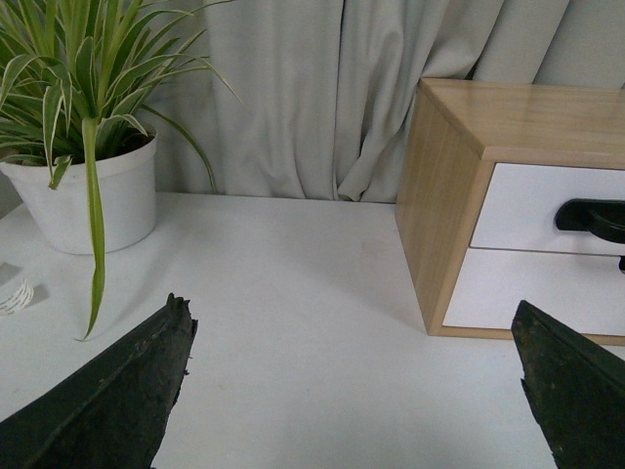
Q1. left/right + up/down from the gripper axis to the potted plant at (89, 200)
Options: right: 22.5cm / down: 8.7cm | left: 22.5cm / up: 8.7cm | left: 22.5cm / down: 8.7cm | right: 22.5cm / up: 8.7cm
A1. left: 22.5cm / down: 8.7cm

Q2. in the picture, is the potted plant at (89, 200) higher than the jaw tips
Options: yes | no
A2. yes

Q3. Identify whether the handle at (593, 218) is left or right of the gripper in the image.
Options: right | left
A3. right

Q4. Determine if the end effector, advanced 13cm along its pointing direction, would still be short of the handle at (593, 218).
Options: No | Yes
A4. Yes

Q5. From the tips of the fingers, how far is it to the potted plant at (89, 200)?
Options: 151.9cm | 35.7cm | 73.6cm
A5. 35.7cm

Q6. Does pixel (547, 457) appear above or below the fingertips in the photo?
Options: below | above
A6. below

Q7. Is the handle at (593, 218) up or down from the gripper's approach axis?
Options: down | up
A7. down

